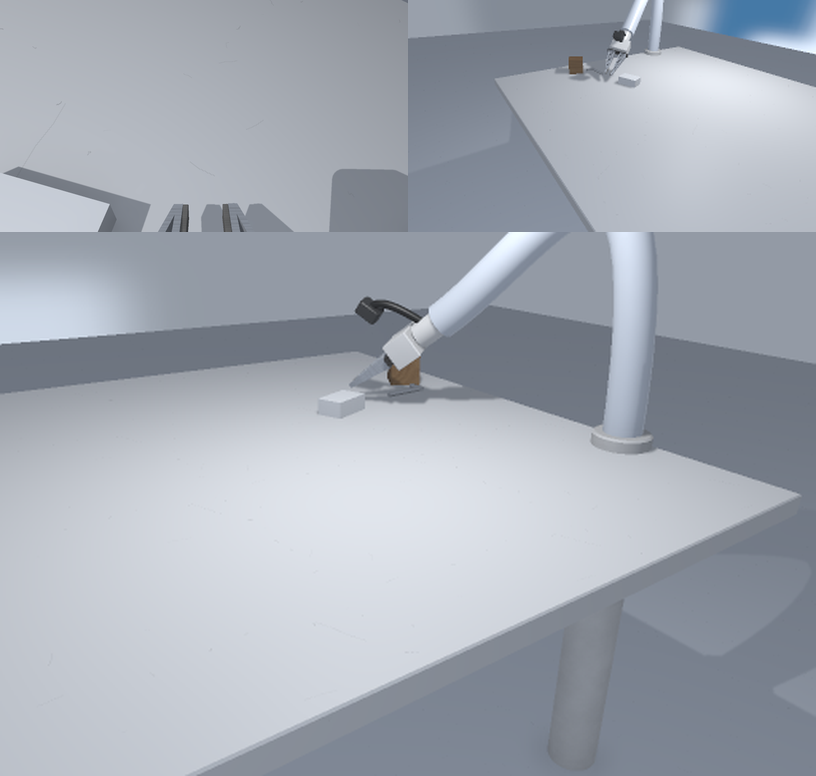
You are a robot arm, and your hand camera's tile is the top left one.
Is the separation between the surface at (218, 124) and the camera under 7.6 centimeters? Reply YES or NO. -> NO
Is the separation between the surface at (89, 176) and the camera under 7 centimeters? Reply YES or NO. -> NO
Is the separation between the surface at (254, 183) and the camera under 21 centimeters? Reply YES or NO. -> YES
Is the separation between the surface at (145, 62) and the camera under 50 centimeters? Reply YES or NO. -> YES
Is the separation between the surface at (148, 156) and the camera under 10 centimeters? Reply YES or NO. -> NO
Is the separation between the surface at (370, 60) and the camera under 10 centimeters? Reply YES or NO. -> NO
